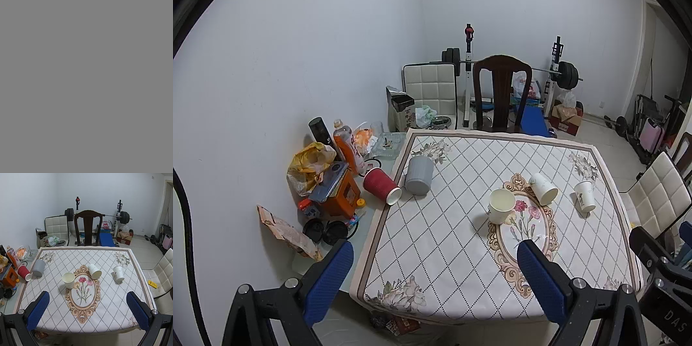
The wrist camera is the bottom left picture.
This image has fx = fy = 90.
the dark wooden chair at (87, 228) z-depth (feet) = 4.6
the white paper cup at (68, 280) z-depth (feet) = 1.7
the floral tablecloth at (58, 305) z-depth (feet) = 1.5
